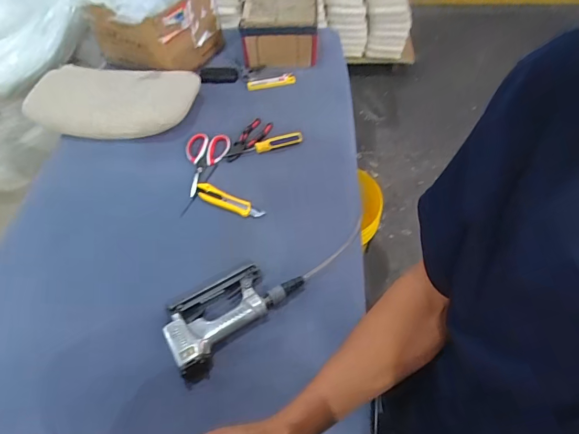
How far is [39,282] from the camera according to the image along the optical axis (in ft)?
2.376

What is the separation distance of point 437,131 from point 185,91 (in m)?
1.321

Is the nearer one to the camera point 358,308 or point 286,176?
point 358,308

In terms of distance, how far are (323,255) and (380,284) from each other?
59.3 cm

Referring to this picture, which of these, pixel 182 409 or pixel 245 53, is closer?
pixel 182 409

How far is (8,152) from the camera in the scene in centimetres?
164.8

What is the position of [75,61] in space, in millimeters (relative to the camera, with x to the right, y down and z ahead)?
(-742, -542, 1336)

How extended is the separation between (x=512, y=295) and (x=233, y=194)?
69.4 cm

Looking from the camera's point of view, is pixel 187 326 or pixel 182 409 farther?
pixel 182 409

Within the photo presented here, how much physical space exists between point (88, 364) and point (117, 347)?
5.9cm

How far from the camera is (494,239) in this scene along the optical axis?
0.254 meters

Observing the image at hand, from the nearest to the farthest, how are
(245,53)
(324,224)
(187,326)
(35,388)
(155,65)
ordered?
(187,326)
(35,388)
(324,224)
(245,53)
(155,65)

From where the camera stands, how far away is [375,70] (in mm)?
2128

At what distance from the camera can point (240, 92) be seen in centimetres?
106.8

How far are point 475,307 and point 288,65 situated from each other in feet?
3.281

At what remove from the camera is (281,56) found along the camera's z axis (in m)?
1.086

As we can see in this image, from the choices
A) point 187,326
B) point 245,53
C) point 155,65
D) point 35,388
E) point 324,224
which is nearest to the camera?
point 187,326

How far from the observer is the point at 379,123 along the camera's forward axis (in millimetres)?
1971

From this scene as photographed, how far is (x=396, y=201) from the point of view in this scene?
1.726 metres

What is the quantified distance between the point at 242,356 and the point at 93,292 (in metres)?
0.346

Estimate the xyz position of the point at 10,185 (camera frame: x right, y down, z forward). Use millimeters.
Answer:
(-1308, -146, 1802)

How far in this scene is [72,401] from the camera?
0.751 meters

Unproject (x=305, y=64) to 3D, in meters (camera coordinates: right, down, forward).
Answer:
(0.048, -0.455, 1.144)
